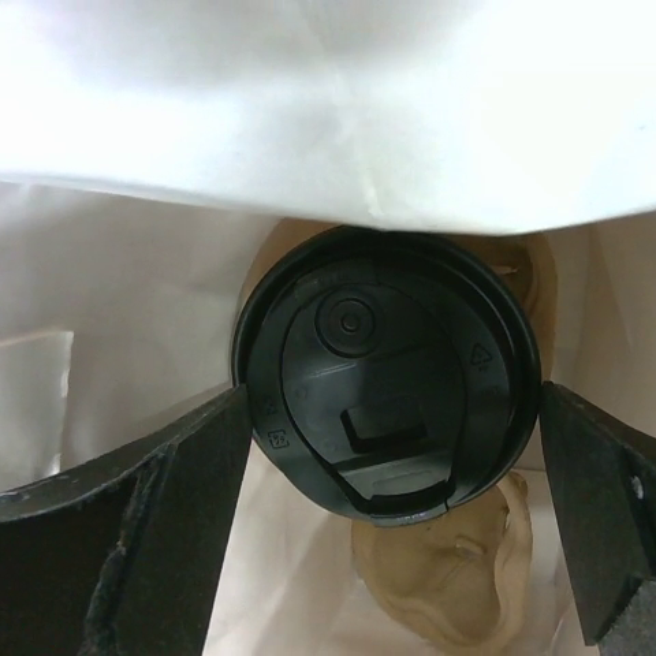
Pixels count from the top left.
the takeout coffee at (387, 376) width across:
7.9 centimeters
